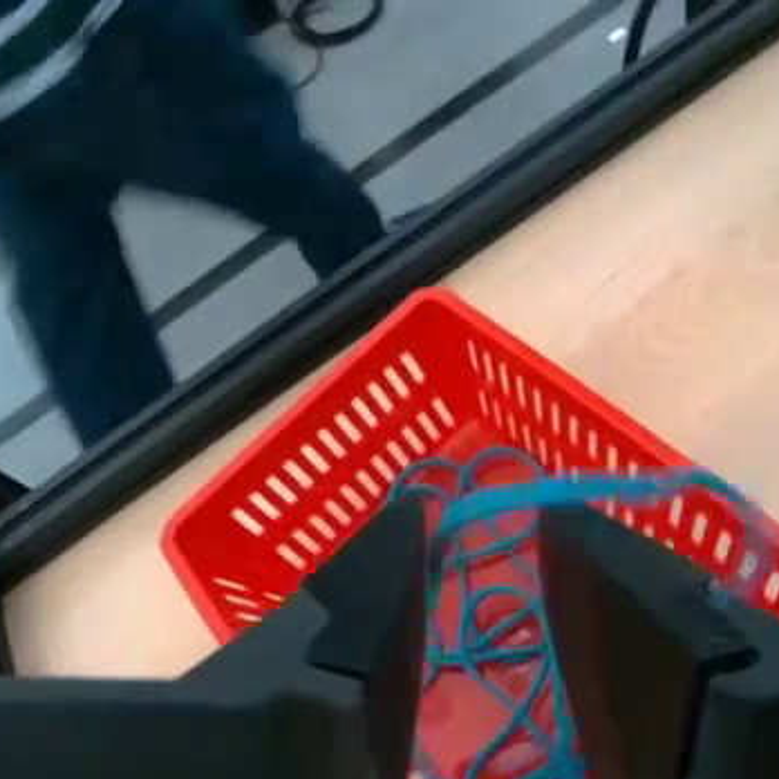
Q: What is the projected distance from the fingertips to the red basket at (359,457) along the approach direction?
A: About 120 mm.
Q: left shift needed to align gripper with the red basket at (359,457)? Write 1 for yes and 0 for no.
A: 1
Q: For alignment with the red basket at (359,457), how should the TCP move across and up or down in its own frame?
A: Left: 27 mm, down: 40 mm.
